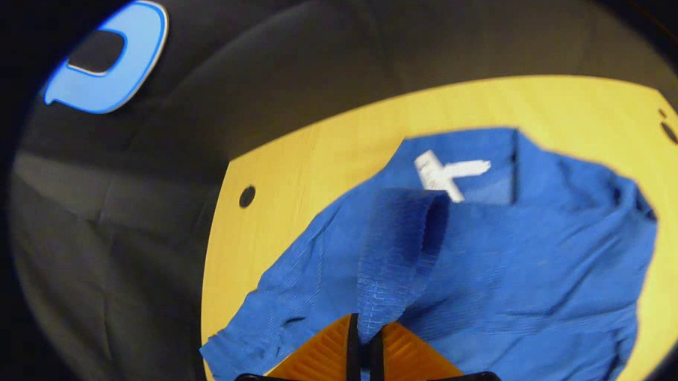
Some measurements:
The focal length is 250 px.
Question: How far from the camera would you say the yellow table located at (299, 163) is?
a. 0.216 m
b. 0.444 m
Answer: b

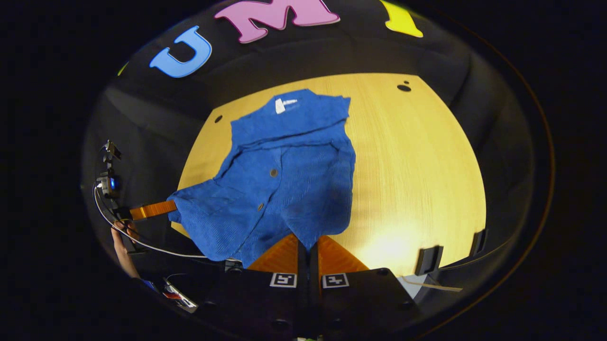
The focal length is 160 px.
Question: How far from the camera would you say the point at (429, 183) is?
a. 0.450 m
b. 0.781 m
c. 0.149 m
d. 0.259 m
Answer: d

